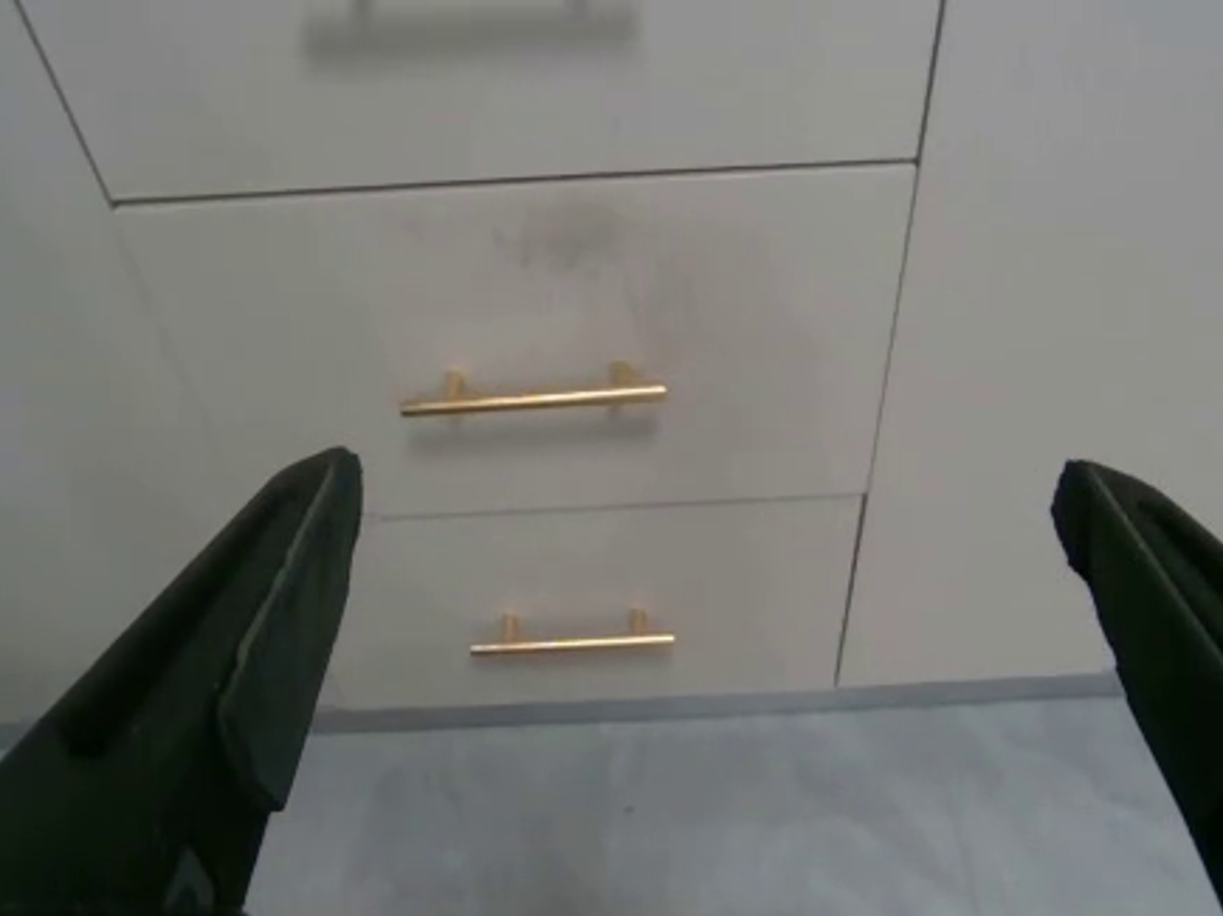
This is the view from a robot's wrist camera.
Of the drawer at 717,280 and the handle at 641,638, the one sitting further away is the handle.
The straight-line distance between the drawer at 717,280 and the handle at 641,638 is 31.2 centimetres.
